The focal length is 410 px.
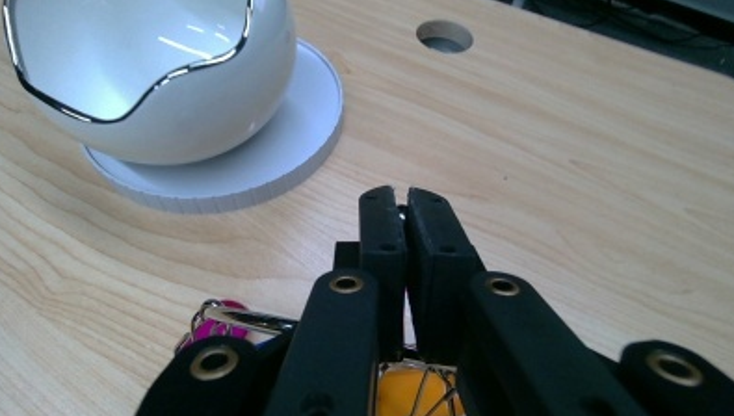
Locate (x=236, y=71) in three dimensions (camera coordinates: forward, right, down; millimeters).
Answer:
(176, -57, -60)

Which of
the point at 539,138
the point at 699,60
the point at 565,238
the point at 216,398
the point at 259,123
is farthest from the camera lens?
the point at 699,60

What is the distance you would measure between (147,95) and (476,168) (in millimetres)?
191

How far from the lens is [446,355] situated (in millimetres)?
82

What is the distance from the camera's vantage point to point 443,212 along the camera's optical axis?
0.310 ft

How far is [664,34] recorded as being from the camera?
62.79 inches

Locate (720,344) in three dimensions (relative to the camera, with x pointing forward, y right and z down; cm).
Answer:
(20.9, 18.4, 7.1)

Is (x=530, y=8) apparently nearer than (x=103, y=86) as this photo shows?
No

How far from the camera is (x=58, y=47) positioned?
209mm

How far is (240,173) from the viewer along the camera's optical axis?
0.231 meters

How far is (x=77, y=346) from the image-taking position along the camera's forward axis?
0.186 metres

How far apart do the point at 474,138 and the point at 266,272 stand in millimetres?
166

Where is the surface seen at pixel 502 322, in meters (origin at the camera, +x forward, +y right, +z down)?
(0.063, 0.021, 0.018)

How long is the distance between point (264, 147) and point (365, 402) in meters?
0.212

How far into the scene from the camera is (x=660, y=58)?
352 mm

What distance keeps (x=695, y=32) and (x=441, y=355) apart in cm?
213.8

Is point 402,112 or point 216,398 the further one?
point 402,112

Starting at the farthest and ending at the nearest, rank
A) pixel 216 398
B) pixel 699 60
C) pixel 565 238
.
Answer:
1. pixel 699 60
2. pixel 565 238
3. pixel 216 398

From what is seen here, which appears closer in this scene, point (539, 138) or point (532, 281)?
point (532, 281)

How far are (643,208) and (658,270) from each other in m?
0.044

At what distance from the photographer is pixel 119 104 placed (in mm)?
229

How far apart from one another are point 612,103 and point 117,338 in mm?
362

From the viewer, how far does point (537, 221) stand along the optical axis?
24.3 cm
